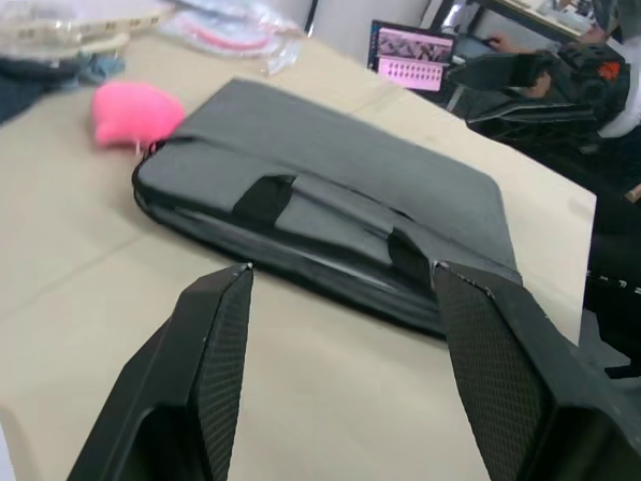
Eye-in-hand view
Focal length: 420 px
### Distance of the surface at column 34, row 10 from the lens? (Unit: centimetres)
52.5 centimetres

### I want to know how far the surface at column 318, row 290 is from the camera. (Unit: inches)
14.5 inches

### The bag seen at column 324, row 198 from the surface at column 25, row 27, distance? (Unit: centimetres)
41.9 centimetres

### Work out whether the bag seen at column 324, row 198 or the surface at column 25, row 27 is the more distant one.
the surface at column 25, row 27

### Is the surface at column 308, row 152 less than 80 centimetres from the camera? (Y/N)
Y

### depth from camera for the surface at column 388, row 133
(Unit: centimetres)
56.4 centimetres

